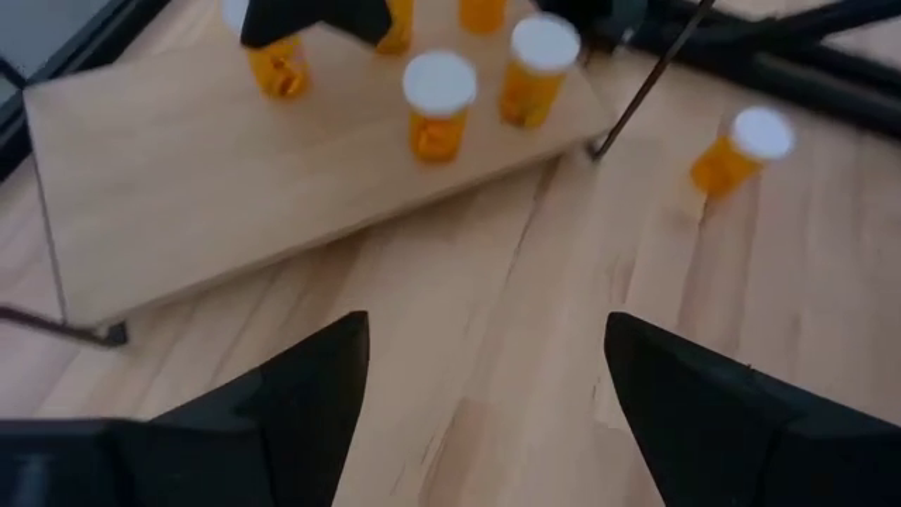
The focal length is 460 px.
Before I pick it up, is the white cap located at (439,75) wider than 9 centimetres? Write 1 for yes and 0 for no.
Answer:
0
